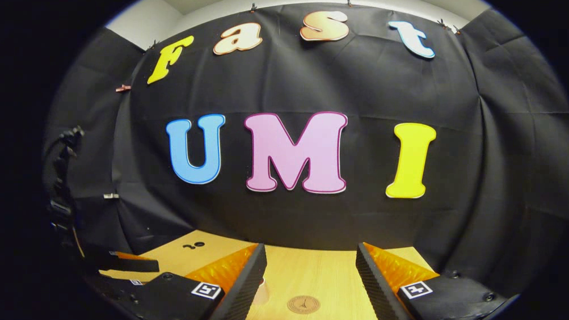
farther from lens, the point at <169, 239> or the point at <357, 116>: point at <169, 239>
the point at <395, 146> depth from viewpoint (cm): 54
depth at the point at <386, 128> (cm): 54
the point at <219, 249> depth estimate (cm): 70
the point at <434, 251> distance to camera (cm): 51
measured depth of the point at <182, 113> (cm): 68
